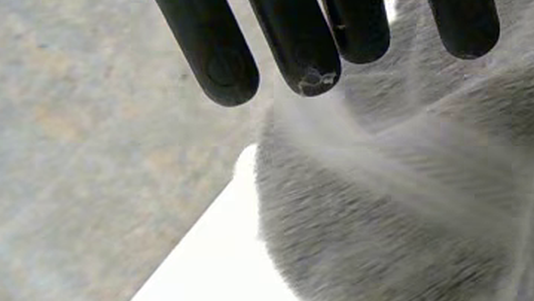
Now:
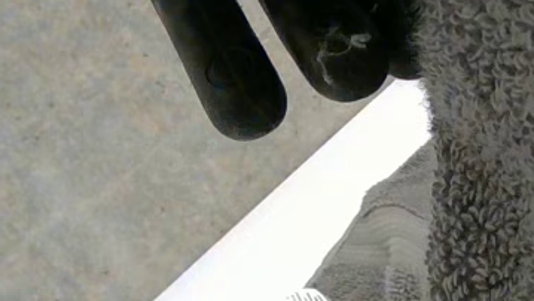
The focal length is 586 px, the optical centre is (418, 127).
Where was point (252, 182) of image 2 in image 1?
[199, 180]
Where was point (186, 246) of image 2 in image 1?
[132, 265]
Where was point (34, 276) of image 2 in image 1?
out of view
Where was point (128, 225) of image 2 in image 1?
[56, 252]
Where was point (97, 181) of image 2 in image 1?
[8, 204]
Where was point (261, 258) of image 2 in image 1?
[217, 265]
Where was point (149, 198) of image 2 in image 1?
[77, 216]
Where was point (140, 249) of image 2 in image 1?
[76, 277]
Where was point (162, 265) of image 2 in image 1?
[107, 292]
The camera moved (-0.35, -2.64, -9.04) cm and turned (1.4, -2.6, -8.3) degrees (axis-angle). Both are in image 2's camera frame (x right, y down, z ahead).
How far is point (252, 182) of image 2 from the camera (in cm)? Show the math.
In image 1: (199, 180)
Lens distortion: small
With the camera's turn undone = (199, 180) rotated by (-1.4, 2.6, 8.3) degrees = (222, 164)
Disparity in x = 222 − 252 = -30 px
Pixels from centre = 222 − 418 = -196 px
Depth = (focal length × move right − pixels from centre × move ahead) ÷ disparity = (586 × (-0.35) − (-196) × (-9.04)) ÷ (-30) = (-205.1 − 1771.84) ÷ (-30) = -1976.94 ÷ (-30) = 65.9 cm
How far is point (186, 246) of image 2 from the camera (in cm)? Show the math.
In image 1: (132, 265)
Lens distortion: small
With the camera's turn undone = (132, 265) rotated by (-1.4, 2.6, 8.3) degrees = (145, 237)
Disparity in x = 145 − 186 = -41 px
Pixels from centre = 145 − 418 = -273 px
Depth = (focal length × move right − pixels from centre × move ahead) ÷ disparity = (586 × (-0.35) − (-273) × (-9.04)) ÷ (-41) = (-205.1 − 2467.92) ÷ (-41) = -2673.02 ÷ (-41) = 65.2 cm
